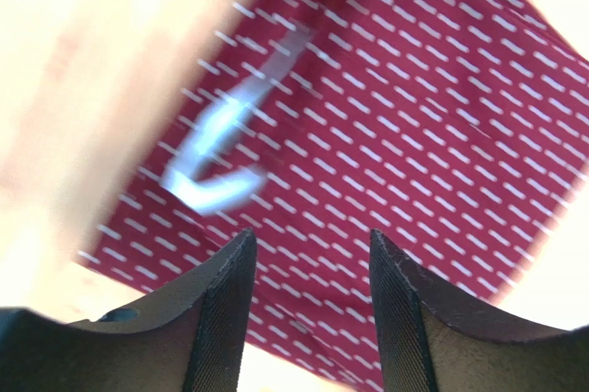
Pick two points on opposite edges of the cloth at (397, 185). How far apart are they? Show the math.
Actual span ≈ 22.6 cm
Edge pixels: (208, 61), (519, 265)
Span in pixels = √((519 - 208)² + (265 - 61)²) = 372 px
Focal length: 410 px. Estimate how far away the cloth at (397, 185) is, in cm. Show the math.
Distance = focal length · actual span / span in pixels = 410 · 22.6 / 372 = 24.9 cm
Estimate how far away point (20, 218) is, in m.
0.217
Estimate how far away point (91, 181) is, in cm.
21.8
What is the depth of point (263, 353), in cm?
25.0
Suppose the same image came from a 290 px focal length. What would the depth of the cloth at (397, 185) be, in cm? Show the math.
Distance = focal length · actual span / span in pixels = 290 · 22.6 / 372 = 17.6 cm
